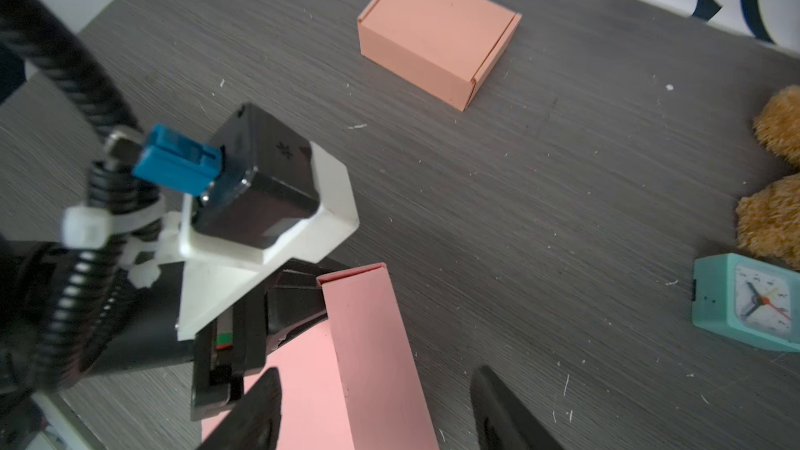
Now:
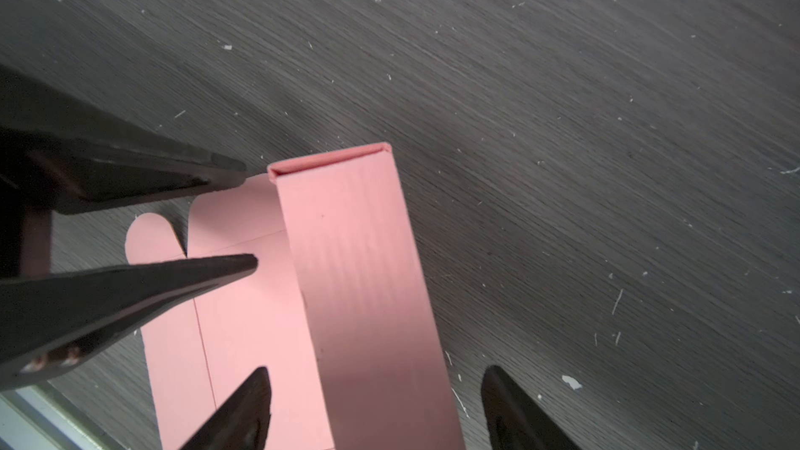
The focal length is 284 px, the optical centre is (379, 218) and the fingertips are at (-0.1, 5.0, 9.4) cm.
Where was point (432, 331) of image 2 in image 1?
[421, 393]
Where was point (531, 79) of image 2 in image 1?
[486, 220]
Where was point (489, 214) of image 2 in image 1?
[465, 316]
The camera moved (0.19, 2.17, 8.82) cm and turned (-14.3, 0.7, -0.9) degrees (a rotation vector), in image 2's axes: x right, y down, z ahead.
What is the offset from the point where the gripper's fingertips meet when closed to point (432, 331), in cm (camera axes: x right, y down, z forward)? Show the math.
Same point in image 1: (421, 393)
Lens distortion: small, but non-square pixels can throw off triangulation
Depth ~ 9.2 cm
Right of the camera ~ 1.7 cm
Down from the camera ~ 3.4 cm
Offset = (right, down, depth) - fingertips = (1.7, 3.4, 9.2) - (-0.1, 5.0, 9.4) = (1.8, -1.6, -0.2) cm
Between the fingers? maybe
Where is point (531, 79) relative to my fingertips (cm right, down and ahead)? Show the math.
Same point in image 1: (486, 220)
Lens distortion: small, but non-square pixels can throw off triangulation
Depth ~ 19.4 cm
Right of the camera ~ 10.5 cm
Down from the camera ~ -8.9 cm
Offset = (right, down, depth) - fingertips = (10.5, -8.9, 19.4) - (-0.1, 5.0, 9.4) = (10.6, -13.9, 10.0) cm
Between the fingers? no
